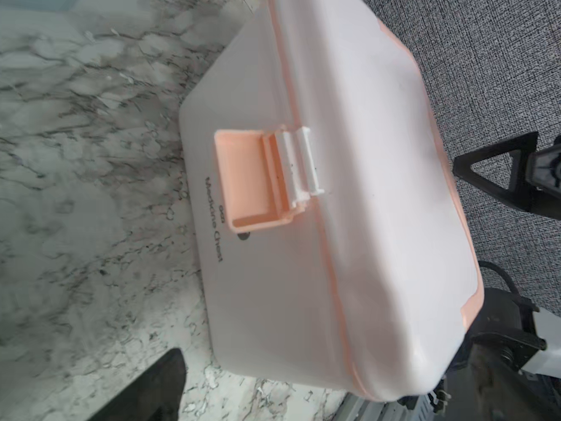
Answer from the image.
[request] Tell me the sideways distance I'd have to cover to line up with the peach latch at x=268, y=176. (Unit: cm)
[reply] Close to 2.5 cm left.
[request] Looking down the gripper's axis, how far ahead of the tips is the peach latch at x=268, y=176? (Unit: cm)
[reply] About 6.1 cm.
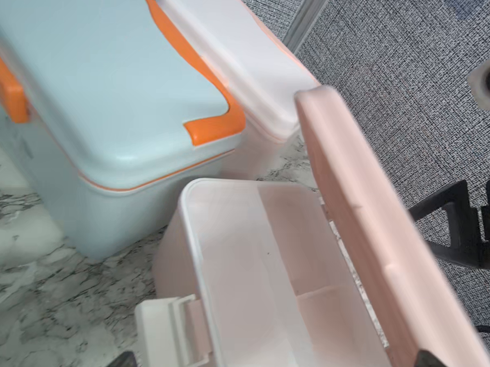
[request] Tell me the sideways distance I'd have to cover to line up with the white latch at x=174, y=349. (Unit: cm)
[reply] Close to 5.6 cm left.
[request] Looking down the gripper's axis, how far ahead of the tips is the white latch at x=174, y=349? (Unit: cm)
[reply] About 4.7 cm.
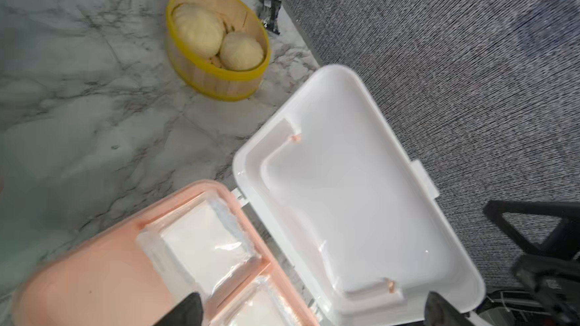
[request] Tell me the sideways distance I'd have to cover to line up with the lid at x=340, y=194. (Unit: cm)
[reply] Close to 3.1 cm right.
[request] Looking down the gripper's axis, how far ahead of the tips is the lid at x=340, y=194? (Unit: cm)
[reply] About 12.1 cm.
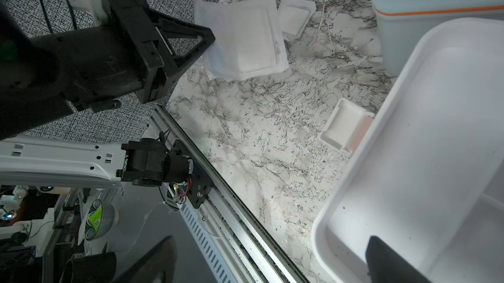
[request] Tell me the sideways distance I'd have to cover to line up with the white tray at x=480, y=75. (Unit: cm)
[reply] Close to 16.6 cm right.
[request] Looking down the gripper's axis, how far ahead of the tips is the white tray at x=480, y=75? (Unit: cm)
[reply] About 10.0 cm.
